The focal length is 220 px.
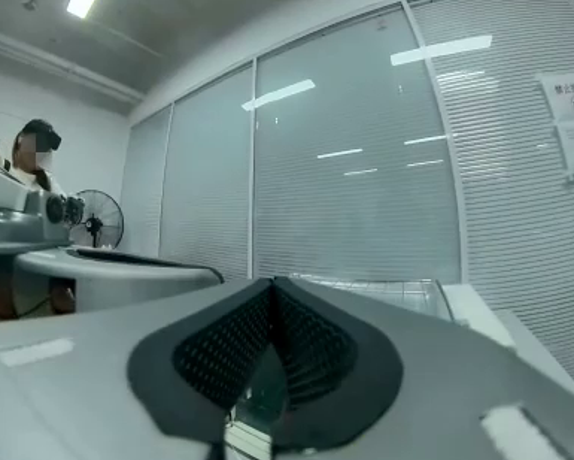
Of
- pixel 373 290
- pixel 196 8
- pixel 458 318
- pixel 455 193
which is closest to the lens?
pixel 458 318

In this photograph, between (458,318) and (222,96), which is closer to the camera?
(458,318)

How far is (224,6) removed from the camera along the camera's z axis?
1.472 meters

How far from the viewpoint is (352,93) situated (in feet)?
3.291

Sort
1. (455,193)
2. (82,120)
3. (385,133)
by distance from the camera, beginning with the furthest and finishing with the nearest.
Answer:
(82,120) → (385,133) → (455,193)

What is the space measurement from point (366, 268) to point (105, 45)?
3.665 metres

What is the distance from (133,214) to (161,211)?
2.081 feet

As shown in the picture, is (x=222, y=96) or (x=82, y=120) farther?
(x=82, y=120)

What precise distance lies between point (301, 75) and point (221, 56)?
915 millimetres

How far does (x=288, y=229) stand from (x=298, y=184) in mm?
249

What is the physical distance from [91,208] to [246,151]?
6.649 ft

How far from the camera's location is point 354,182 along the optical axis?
1038 mm

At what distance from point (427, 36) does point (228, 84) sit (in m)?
1.395

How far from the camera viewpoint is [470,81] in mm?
707

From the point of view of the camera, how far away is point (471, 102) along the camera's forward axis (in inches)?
28.50

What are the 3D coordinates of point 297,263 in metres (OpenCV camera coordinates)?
(0.055, 0.178, 1.214)

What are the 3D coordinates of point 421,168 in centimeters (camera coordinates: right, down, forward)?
(58.9, -24.2, 87.8)

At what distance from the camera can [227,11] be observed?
145.2cm

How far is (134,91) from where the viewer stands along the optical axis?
2088mm

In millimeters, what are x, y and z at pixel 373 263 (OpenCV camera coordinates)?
(387, 161, 1013)

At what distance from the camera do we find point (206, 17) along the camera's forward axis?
160.2cm

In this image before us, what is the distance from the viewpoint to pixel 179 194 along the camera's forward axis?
172.5cm

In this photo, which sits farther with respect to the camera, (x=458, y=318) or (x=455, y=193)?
(x=455, y=193)
